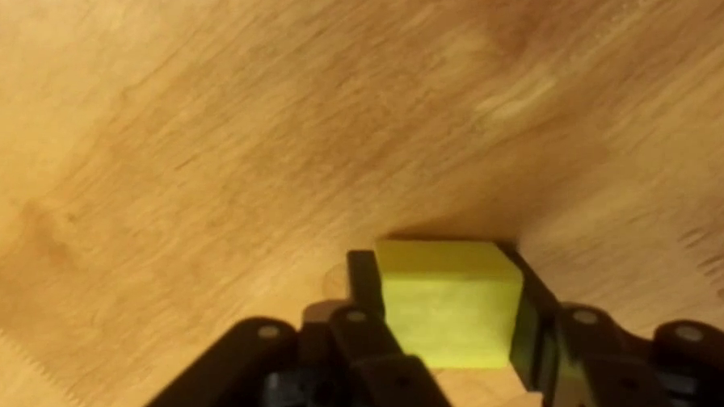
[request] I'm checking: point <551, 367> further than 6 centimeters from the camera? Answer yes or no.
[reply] yes
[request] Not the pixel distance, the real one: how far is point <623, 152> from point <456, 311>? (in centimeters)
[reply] 5.8 centimeters
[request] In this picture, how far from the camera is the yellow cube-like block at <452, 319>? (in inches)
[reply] 5.9 inches
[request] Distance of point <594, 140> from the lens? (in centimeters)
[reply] 15.4 centimeters
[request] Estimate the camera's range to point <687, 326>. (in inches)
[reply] 4.9 inches
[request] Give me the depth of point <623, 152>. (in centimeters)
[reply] 15.4 centimeters
